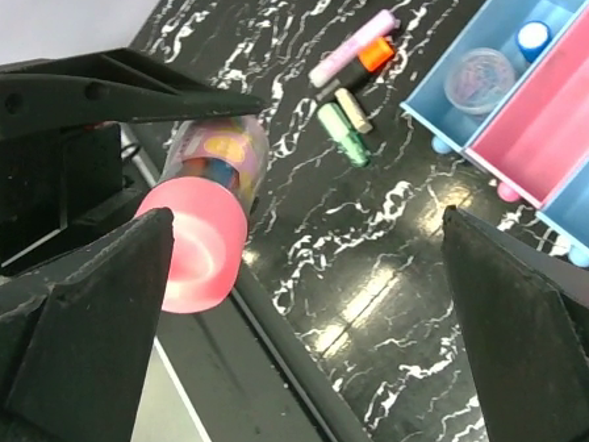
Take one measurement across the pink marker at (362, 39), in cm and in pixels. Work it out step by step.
Physical size ≈ 11.8 cm
Edge pixels: (311, 80), (392, 16)
Apparent size = √((392 − 311)² + (80 − 16)²) = 103 px
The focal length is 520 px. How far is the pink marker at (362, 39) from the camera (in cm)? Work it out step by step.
Distance = focal length × physical size ÷ apparent size = 520 × 11.8 ÷ 103 = 59.6 cm
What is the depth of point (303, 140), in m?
0.610
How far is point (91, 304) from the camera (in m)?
0.095
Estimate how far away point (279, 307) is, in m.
0.574
